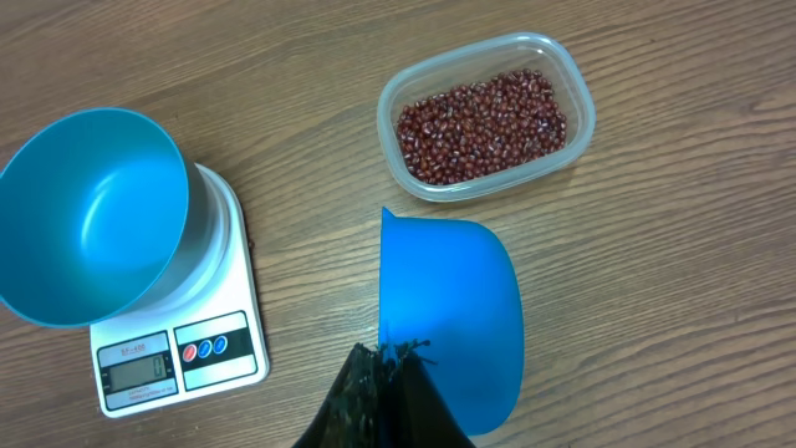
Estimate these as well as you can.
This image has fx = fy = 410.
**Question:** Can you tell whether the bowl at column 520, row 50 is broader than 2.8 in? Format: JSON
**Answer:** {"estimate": true}

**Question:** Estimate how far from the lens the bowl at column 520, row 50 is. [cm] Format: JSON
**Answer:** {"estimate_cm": 32.9}

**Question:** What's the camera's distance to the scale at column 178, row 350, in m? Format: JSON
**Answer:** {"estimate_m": 0.349}

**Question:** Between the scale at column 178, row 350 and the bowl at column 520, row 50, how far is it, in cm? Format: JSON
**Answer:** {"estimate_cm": 38.6}

